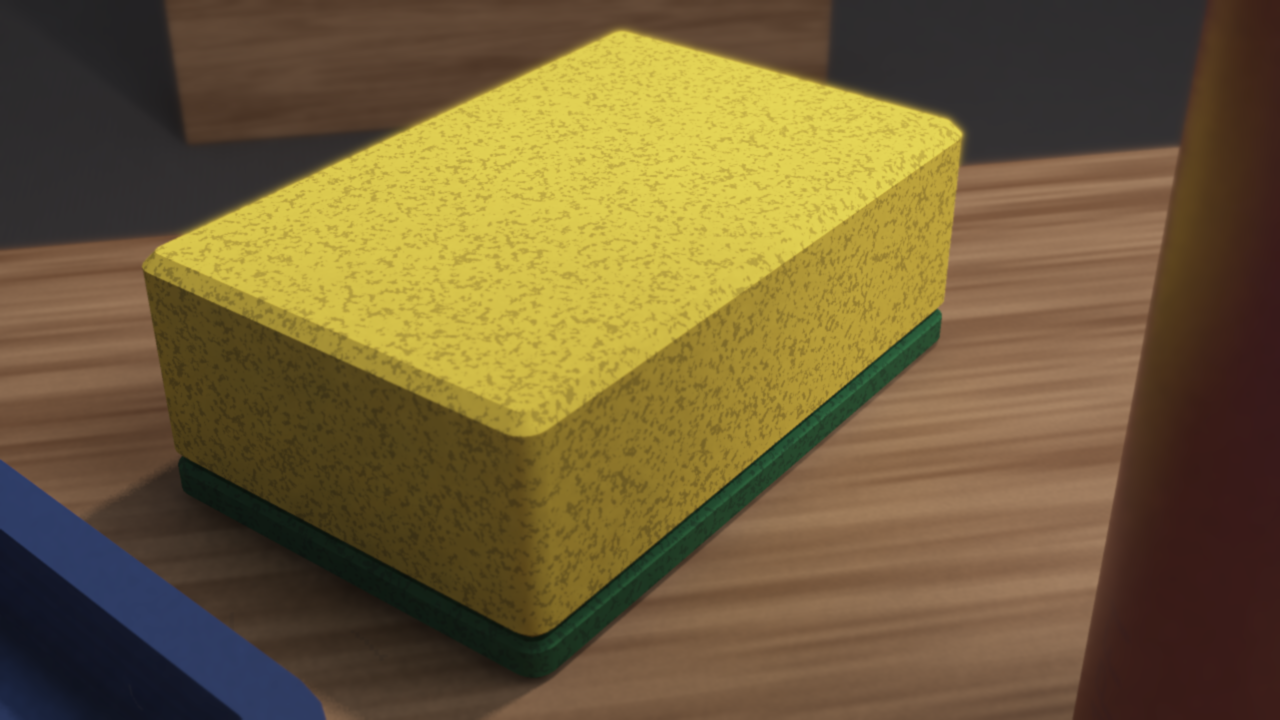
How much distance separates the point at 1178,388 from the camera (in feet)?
0.467

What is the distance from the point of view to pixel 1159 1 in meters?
2.423

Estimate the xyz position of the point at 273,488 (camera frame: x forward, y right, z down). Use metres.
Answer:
(0.225, -0.050, 0.017)

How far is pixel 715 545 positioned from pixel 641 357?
41 millimetres

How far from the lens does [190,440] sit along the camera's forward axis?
23.3 cm

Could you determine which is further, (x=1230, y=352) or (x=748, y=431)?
(x=748, y=431)

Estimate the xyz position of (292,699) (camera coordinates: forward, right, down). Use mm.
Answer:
(177, -37, 36)

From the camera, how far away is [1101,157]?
0.340 metres

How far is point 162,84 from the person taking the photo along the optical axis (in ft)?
7.078

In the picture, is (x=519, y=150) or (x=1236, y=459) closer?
(x=1236, y=459)

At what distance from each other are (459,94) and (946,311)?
178.8cm

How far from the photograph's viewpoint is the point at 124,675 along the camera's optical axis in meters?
0.193

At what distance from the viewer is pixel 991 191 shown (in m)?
0.327

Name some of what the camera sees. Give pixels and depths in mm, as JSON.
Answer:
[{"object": "sponge", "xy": [553, 332], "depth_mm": 204}]

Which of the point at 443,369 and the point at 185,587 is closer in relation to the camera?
the point at 443,369

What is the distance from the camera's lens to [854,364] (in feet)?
0.829

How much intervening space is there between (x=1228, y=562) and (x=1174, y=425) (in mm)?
13

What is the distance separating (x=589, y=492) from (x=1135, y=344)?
119 millimetres
